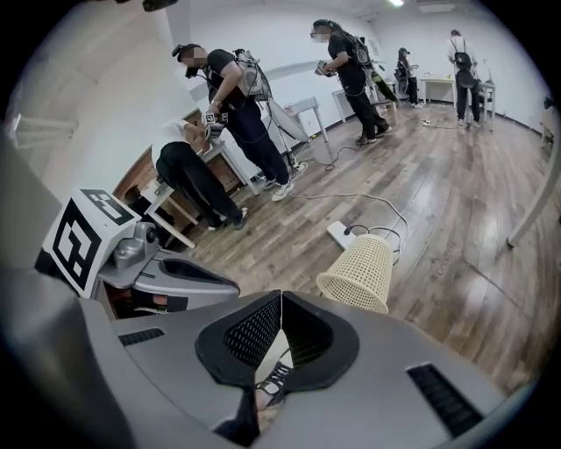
estimated depth of the spot at [369, 137]: 131 centimetres
the spot at [316, 126] distance from viewpoint: 235 centimetres
camera range to the spot at [386, 277]: 35 centimetres
